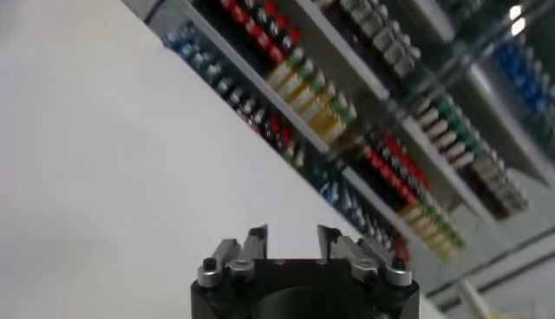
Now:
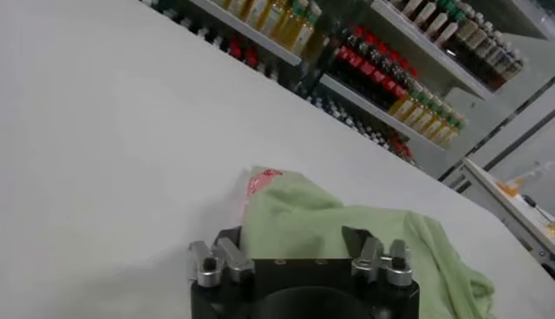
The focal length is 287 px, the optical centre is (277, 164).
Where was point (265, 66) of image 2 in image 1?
[295, 143]
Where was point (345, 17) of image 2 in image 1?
[376, 127]
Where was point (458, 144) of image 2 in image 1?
[457, 262]
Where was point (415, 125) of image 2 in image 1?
[420, 232]
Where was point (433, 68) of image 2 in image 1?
[445, 183]
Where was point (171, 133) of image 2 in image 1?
[236, 239]
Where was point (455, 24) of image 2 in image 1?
[471, 154]
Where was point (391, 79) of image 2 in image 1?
[405, 186]
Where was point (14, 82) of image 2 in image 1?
[150, 187]
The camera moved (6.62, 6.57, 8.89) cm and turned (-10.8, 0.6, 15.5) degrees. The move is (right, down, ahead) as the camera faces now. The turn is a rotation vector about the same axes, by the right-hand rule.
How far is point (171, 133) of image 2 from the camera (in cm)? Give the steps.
Same point in image 1: (236, 239)
Lens distortion: small
Corrected for the turn = (236, 239) rotated by (10.8, -0.6, -15.5) degrees = (248, 192)
Shift in x = 248 − 171 = 77 px
Pixels from centre = 248 − 277 = -29 px
Depth = (focal length × move right − pixels from centre × move ahead) / shift = (287 × 6.62 − (-29) × 8.89) / 77 = (1899.94 − (-257.81)) / 77 = 2157.75 / 77 = 28.0 cm
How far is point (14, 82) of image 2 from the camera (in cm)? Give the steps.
Same point in image 1: (150, 187)
Lens distortion: small
Corrected for the turn = (150, 187) rotated by (10.8, -0.6, -15.5) degrees = (151, 167)
Shift in x = 151 − 14 = 137 px
Pixels from centre = 151 − 277 = -126 px
Depth = (focal length × move right − pixels from centre × move ahead) / shift = (287 × 6.62 − (-126) × 8.89) / 137 = (1899.94 − (-1120.14)) / 137 = 3020.08 / 137 = 22.0 cm
